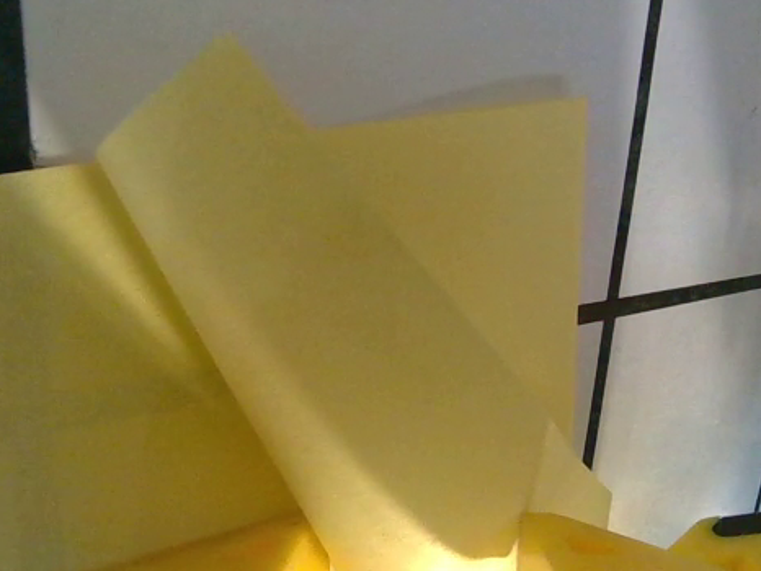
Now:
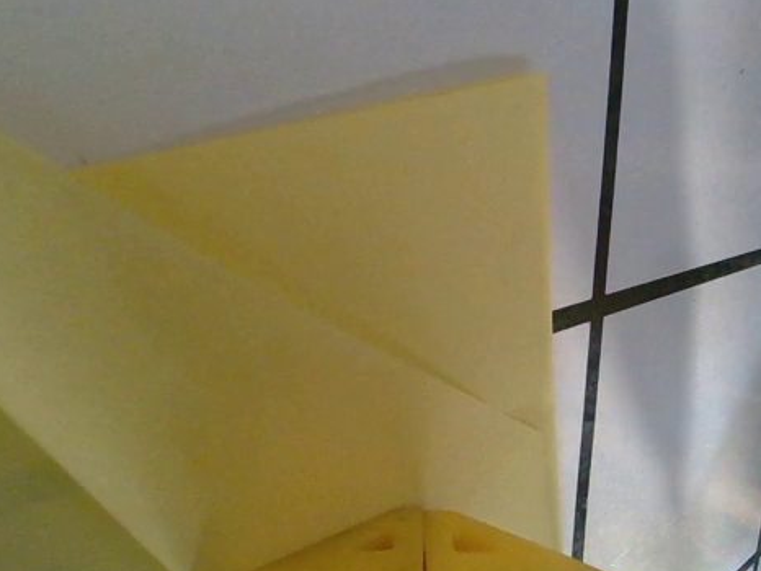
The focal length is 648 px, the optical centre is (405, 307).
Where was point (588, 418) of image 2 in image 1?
[595, 409]
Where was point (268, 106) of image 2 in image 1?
[356, 103]
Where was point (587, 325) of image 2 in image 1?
[599, 324]
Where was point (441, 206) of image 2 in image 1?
[485, 202]
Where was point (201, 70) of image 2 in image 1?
[309, 69]
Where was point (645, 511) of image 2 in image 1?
[641, 507]
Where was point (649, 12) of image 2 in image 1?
[674, 51]
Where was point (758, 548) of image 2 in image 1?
hidden
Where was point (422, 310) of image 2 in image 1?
[461, 290]
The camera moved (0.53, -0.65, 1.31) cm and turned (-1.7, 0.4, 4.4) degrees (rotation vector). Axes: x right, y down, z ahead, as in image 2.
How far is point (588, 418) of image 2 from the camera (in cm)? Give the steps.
Same point in image 1: (595, 409)
Lens distortion: small
With the camera's turn undone = (595, 409) rotated by (1.7, -0.4, -4.4) degrees = (596, 375)
Parallax in y = 375 - 418 = -43 px
Pixels from centre = 375 - 307 = 68 px
Depth = (focal length * move down - pixels from centre * move ahead) / parallax = (648 * (-0.65) - 68 * 1.31) / (-43) = (-421.2 - 89.08) / (-43) = -510.28 / (-43) = 11.9 cm
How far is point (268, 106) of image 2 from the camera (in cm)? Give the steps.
Same point in image 1: (356, 103)
Lens distortion: small
With the camera's turn undone = (356, 103) rotated by (1.7, -0.4, -4.4) degrees = (335, 86)
Parallax in x = 335 - 268 = 67 px
Pixels from centre = 335 - 405 = -70 px
Depth = (focal length * move right - pixels from centre * move ahead) / parallax = (648 * 0.53 - (-70) * 1.31) / 67 = (343.44 - (-91.7)) / 67 = 435.14 / 67 = 6.5 cm
